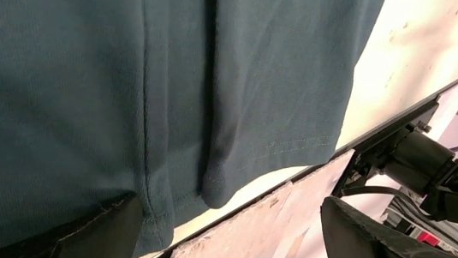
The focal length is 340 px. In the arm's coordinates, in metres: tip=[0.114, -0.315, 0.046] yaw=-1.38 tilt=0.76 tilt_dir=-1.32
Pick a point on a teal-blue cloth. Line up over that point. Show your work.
Teal-blue cloth: at (167, 79)
Spot straight below the gripper: (193, 171)
Error right in the image ≈ -0.004 m
Error up in the image ≈ 0.054 m
Image right, in the arm's axes = (cos(yaw), sin(yaw)) = (cos(-1.38), sin(-1.38)) = (0.190, -0.982)
Image up, in the arm's axes = (-sin(yaw), cos(yaw)) = (0.982, 0.190)
Move = error right · image right + error up · image up = -0.004 · (0.190, -0.982) + 0.054 · (0.982, 0.190) = (0.052, 0.014) m
Target = tip + move = (0.114, -0.315) + (0.052, 0.014) = (0.166, -0.301) m
Length of the move = √(0.052² + 0.014²) = 0.054 m
Already lined up (within 0.02 m)? 0.054 ≥ 0.02, so no
